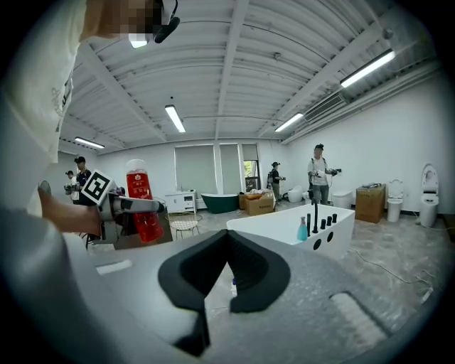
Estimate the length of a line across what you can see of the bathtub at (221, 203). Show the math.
Physical span ≈ 109.2 cm
Endpoints: (204, 203), (238, 204)
Apparent span = sqrt((238 - 204)^2 + (204 - 203)^2) = 34 px
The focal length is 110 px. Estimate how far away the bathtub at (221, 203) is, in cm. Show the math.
Depth = focal length * physical span / apparent span = 110 * 109.2 / 34 = 353.3 cm
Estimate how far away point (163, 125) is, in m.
2.697
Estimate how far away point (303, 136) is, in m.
3.395
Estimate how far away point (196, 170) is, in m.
3.928
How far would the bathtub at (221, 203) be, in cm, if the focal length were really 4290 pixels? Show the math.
Depth = focal length * physical span / apparent span = 4290 * 109.2 / 34 = 13778.5 cm
